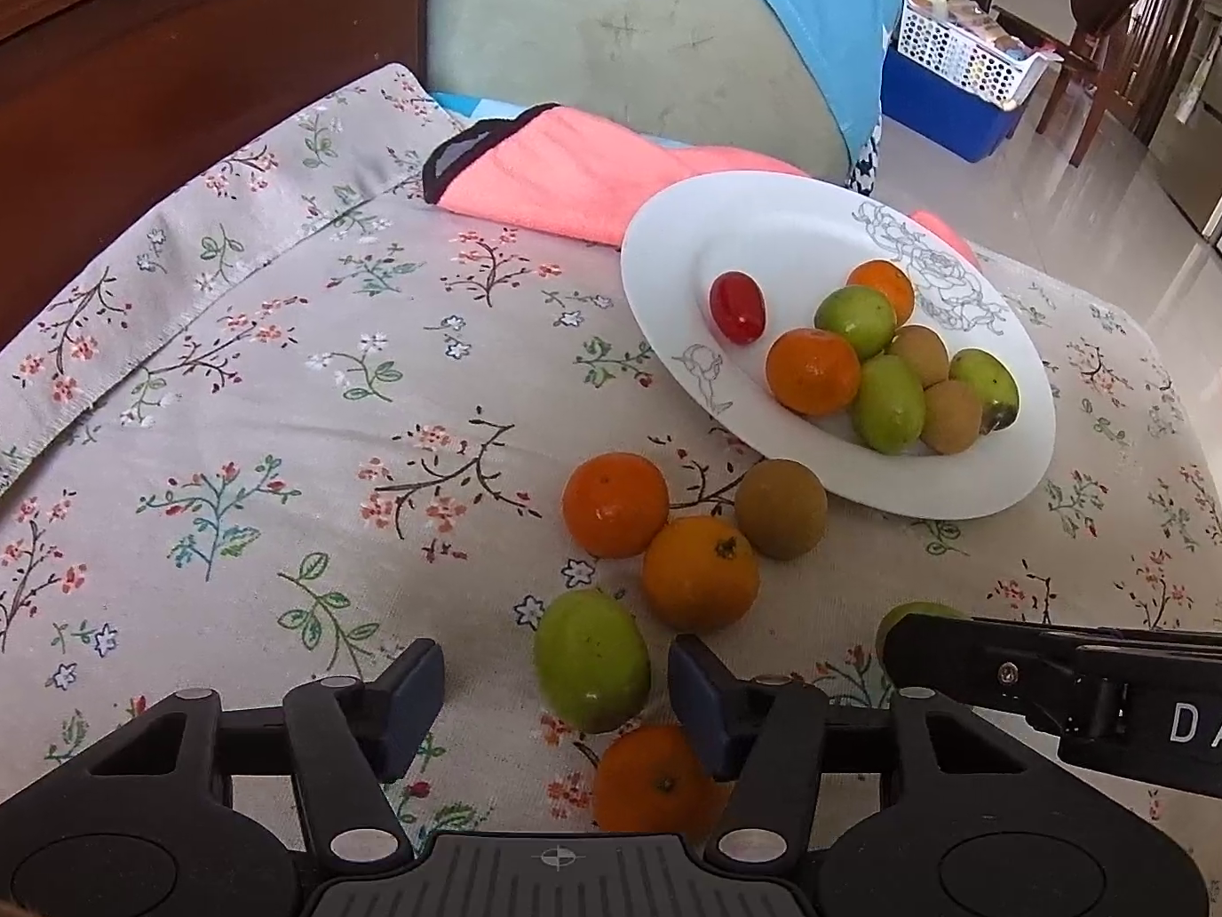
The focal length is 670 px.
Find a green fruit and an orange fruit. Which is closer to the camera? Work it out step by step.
Green fruit: pixel (591, 654), depth ≈ 14.8 cm
Orange fruit: pixel (615, 493), depth ≈ 17.6 cm
Comparison: 14.8 < 17.6
Answer: green fruit
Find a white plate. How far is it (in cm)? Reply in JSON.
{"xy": [793, 233], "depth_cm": 28.7}
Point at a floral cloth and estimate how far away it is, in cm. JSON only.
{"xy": [290, 437], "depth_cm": 20.6}
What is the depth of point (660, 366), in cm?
24.0
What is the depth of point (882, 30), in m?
0.296
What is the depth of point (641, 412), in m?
0.222
